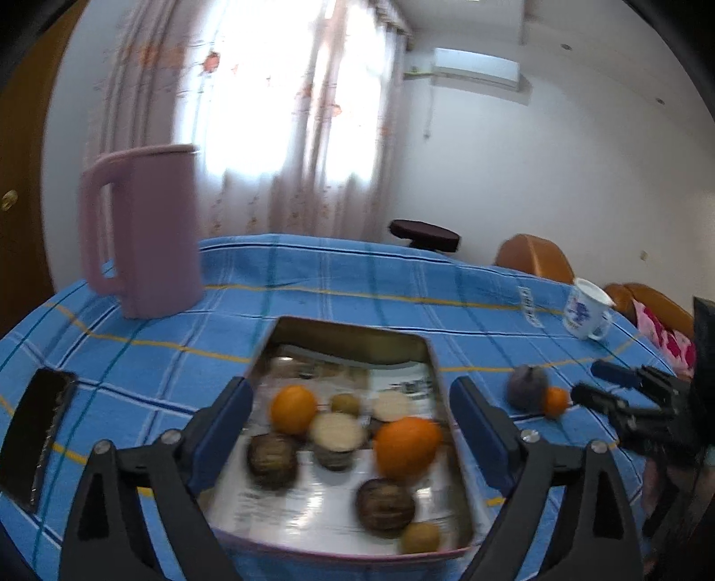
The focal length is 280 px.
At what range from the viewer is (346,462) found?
16.0cm

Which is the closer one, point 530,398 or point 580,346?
point 530,398

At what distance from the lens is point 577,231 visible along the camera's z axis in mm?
1819

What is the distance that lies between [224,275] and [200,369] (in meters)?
0.21

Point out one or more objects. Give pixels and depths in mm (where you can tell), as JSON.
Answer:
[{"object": "dark stool", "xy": [425, 230], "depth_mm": 2099}, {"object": "metal tin", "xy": [349, 333], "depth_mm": 260}, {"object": "black phone", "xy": [40, 425]}, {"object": "tall pink jug", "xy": [143, 233], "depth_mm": 241}]

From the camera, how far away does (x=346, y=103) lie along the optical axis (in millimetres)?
1445

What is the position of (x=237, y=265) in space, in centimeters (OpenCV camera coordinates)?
(-17.8, -6.4, 40.4)

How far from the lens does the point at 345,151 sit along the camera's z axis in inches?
66.70

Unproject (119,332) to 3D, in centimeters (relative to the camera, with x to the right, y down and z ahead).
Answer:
(-27.6, 3.2, 24.0)

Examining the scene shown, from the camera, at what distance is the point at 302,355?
0.874 feet

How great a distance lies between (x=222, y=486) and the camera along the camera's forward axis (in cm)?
13.4

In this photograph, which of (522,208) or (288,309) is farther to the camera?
(522,208)

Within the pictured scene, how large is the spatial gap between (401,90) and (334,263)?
2.45m

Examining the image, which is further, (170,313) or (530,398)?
(170,313)

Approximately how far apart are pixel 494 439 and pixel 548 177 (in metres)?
2.73

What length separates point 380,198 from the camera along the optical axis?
232.8 cm

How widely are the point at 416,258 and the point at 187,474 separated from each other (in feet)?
1.45

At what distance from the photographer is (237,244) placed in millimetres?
413
